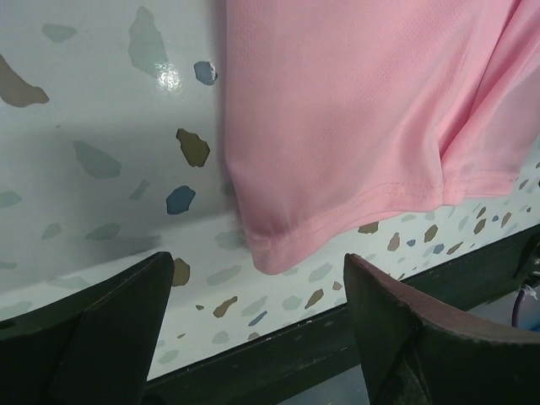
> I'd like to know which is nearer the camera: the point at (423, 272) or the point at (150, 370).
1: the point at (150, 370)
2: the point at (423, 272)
1
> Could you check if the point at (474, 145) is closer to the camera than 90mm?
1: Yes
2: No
2
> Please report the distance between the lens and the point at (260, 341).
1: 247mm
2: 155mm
1
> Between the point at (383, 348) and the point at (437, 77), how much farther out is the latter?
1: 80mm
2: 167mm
1
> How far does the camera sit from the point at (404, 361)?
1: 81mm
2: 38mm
1
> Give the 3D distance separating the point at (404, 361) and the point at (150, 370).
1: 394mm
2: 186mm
2
